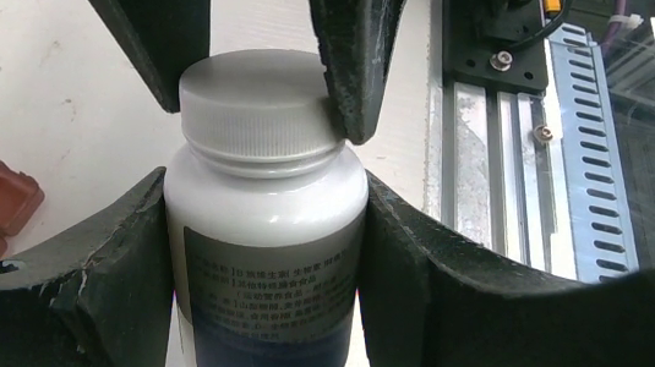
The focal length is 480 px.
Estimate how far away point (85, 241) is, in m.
0.088
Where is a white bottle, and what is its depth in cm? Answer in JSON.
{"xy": [265, 187], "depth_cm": 10.1}
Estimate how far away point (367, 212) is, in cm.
11.8
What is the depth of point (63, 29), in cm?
30.1
